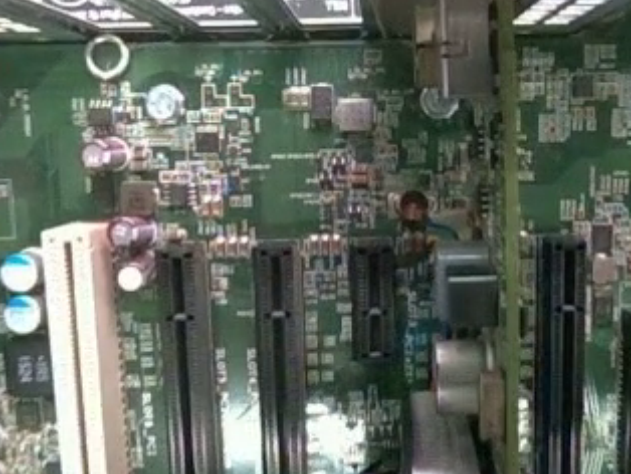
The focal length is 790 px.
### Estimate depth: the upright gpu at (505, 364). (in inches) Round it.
Close to 5 in.

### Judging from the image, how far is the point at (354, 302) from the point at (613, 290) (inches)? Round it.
Straight line: 2 in.

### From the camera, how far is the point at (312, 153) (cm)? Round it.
The point at (312, 153) sits about 17 cm away.

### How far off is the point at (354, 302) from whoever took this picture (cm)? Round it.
Somewhere near 17 cm.

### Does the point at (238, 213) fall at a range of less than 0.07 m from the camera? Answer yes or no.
no

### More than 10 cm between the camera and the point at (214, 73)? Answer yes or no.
yes

